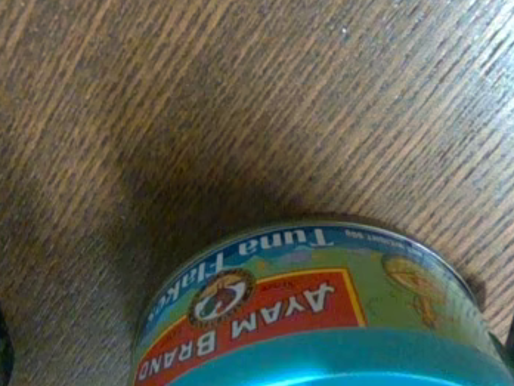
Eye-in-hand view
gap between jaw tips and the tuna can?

roughly 3.0 centimetres

